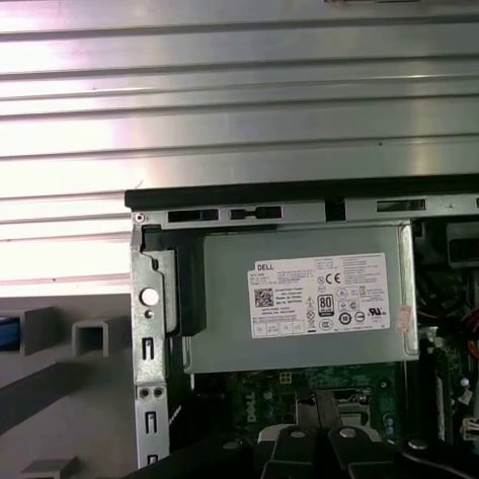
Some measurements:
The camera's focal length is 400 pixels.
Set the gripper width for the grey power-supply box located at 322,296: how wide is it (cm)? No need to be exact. 8 centimeters.
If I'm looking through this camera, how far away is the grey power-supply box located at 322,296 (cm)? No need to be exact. 22 centimeters.
